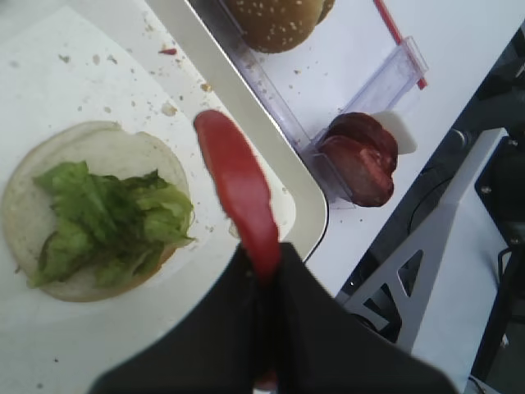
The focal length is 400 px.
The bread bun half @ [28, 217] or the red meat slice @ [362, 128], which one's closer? The bread bun half, by the look of it.
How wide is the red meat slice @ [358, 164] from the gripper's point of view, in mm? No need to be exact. That'd be about 29 mm.
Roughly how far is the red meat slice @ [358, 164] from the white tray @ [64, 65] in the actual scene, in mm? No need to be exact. It's about 177 mm.
